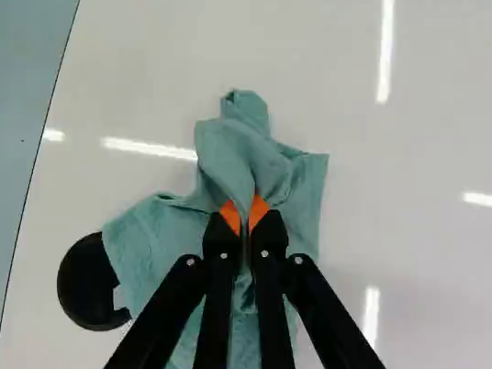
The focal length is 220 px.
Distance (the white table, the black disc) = 35 centimetres.
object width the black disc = 6 centimetres.
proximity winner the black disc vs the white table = The black disc.
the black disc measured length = 8 centimetres.
